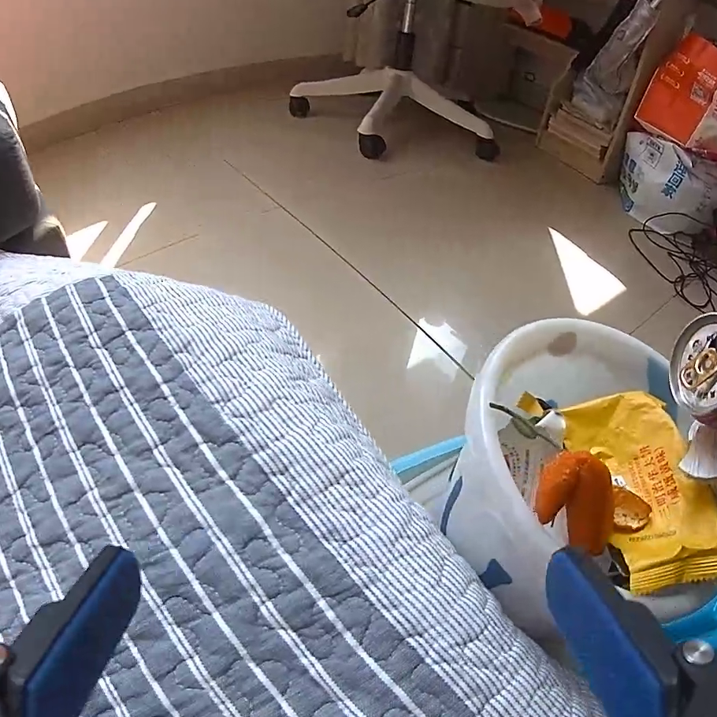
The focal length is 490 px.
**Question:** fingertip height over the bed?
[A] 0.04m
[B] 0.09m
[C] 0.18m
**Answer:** [B]

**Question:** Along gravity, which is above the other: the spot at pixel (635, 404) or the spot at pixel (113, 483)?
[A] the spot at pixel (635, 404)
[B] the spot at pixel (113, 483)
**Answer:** [A]

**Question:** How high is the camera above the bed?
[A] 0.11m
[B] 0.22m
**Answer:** [B]

